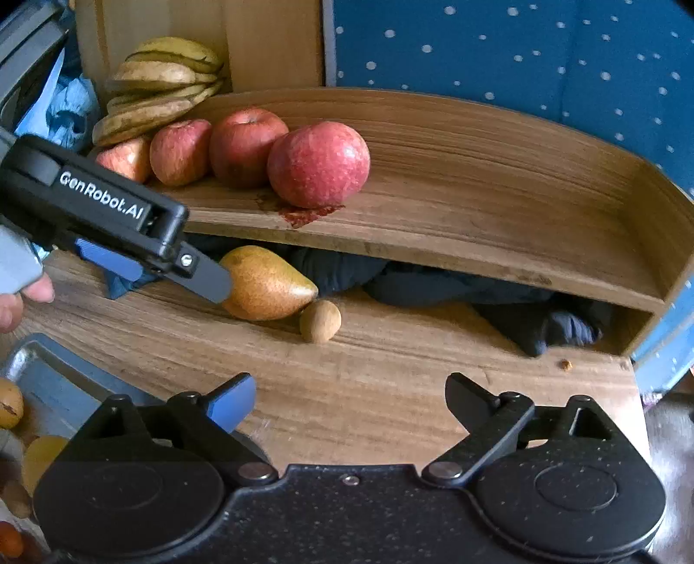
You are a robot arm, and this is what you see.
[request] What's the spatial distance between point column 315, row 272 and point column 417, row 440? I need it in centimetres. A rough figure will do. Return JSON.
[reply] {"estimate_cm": 13}
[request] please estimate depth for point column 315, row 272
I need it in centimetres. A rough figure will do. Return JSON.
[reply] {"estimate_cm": 23}
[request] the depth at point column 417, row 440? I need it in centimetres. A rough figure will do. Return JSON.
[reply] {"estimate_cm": 17}
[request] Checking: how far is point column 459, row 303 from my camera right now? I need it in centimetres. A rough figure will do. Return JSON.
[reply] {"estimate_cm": 24}
